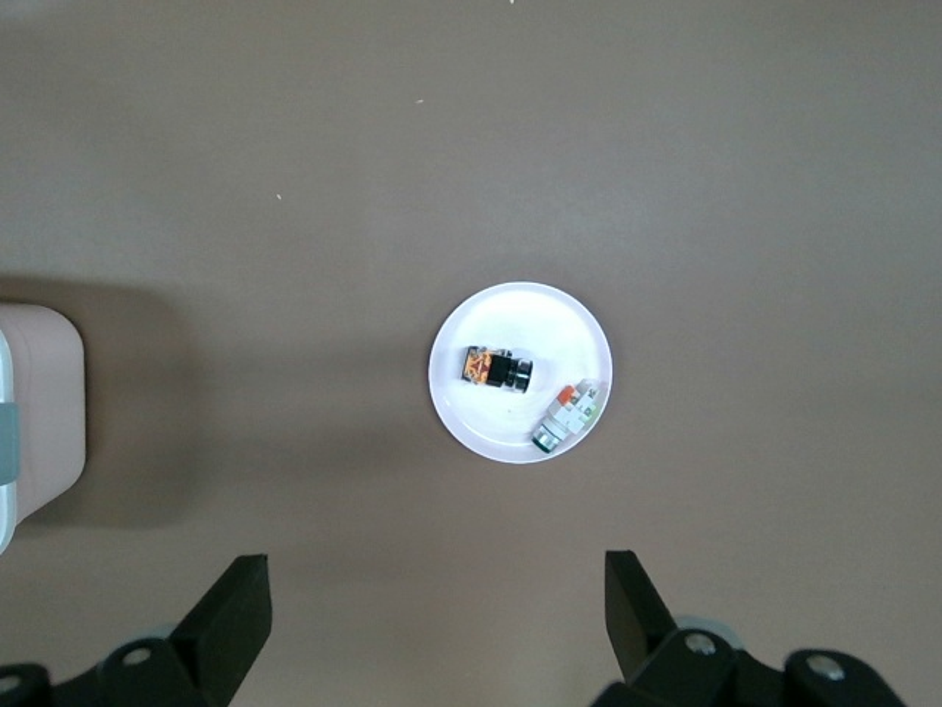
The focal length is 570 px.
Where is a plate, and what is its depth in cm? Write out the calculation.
Position in the image: (535, 320)
Opposite edges: (429, 373), (611, 373)
Size in the image = 611 − 429 = 182 px
Real size ≈ 18.5 cm
Distance from the camera = focal length × real size ÷ size in the image = 570 × 18.5 ÷ 182 = 57.9 cm
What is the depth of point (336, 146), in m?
0.558
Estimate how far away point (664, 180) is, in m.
0.567
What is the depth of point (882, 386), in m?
0.598
